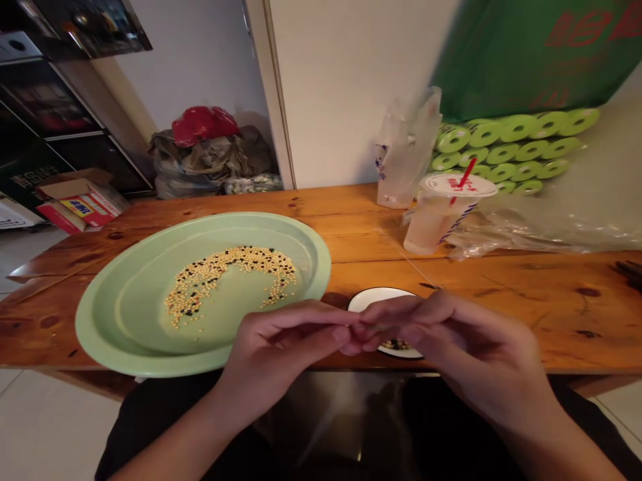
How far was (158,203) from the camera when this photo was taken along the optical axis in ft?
2.32

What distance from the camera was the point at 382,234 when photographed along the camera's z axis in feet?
1.65

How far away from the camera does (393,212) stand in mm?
578

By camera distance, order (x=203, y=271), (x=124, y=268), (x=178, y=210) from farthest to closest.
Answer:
(x=178, y=210), (x=203, y=271), (x=124, y=268)

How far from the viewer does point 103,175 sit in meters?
1.30

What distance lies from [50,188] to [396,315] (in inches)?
77.97

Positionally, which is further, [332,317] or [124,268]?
[124,268]

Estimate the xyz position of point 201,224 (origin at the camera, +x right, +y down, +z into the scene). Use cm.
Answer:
(-23.6, -4.3, 38.7)

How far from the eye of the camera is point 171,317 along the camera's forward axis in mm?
313

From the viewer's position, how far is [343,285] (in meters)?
0.38

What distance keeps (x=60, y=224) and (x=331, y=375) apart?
2083 millimetres

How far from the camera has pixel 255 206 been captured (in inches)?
25.10

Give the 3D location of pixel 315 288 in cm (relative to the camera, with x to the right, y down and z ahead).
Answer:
(-0.8, 7.7, 25.7)

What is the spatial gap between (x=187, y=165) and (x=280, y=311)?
1392mm

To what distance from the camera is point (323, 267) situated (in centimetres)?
27.9

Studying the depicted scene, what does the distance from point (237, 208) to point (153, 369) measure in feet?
1.80

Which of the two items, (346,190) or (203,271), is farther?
(346,190)

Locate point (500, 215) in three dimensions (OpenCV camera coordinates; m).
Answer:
(0.362, -0.067, 0.493)

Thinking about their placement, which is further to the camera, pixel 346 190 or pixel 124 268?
pixel 346 190

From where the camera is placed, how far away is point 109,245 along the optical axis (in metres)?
0.50

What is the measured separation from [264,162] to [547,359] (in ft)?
4.63

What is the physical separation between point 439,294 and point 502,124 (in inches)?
20.62

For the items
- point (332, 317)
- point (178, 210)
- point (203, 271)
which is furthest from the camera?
point (178, 210)
